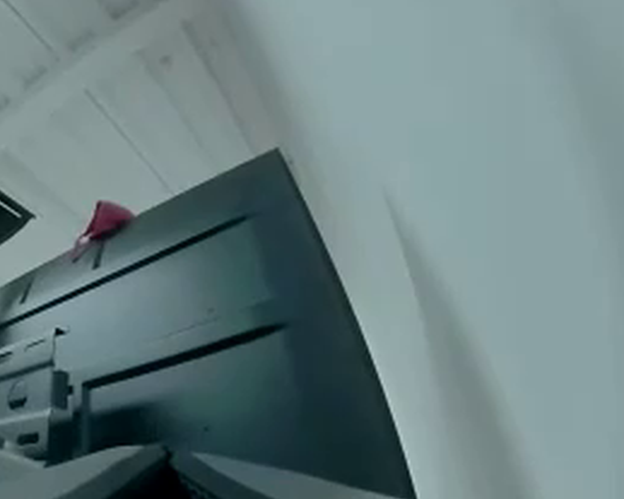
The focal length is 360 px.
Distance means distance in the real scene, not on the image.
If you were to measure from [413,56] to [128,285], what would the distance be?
0.392m

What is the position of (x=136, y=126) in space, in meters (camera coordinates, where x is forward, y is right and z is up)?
(1.605, -0.828, 0.631)

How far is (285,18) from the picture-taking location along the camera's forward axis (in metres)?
0.632

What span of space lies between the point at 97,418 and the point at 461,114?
1.454ft

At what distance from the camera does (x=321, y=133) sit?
846 mm

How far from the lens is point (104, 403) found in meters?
0.317

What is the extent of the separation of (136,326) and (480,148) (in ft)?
1.223

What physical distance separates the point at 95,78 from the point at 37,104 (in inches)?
11.23

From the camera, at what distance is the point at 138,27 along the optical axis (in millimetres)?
1188

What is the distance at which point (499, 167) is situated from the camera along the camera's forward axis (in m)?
0.282

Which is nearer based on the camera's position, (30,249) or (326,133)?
(326,133)

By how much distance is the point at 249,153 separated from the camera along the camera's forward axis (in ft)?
6.595

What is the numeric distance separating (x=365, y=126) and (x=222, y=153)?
61.03 inches

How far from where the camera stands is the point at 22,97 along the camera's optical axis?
1187 millimetres

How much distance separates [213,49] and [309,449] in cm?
167.6

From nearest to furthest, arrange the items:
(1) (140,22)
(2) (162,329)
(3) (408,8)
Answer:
(3) (408,8) → (2) (162,329) → (1) (140,22)

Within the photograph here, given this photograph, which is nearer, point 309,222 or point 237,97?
point 309,222

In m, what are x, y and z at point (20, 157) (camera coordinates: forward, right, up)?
(1.411, -1.424, 0.507)

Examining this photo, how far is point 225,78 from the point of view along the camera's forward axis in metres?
1.629

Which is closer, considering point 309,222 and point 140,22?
point 309,222

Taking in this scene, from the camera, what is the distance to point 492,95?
0.252 meters

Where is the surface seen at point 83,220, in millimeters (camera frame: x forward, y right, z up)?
(1876, -1345, 195)

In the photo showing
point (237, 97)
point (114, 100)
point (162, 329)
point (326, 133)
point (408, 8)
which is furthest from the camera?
point (237, 97)
